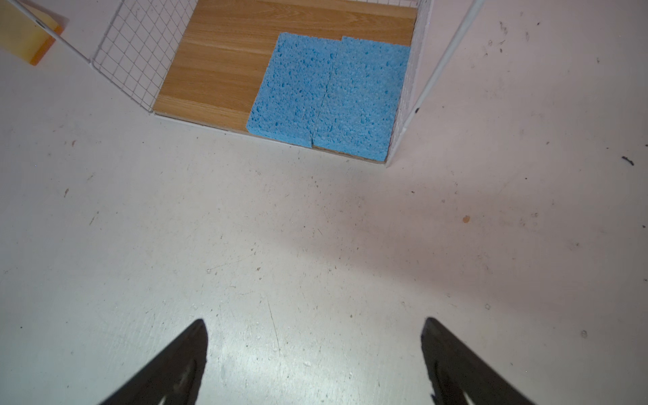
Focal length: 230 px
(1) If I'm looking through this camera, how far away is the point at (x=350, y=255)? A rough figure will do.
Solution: 23 cm or so.
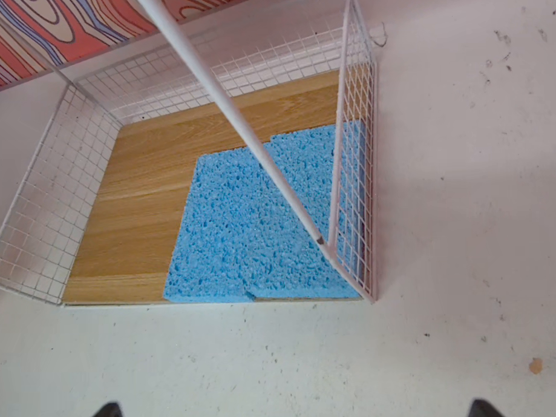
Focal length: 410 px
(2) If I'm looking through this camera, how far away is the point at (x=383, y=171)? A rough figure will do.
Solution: 31 cm or so.
